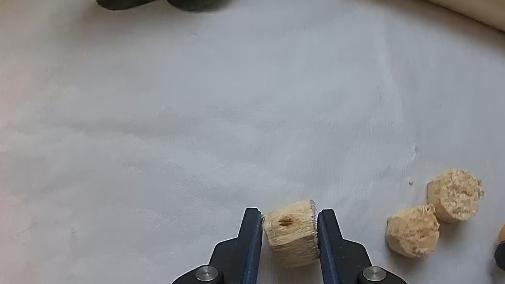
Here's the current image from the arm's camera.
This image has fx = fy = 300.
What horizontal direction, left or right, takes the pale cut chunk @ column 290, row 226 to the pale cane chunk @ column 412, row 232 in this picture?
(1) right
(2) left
1
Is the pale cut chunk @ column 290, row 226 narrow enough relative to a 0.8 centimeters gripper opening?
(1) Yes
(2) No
2
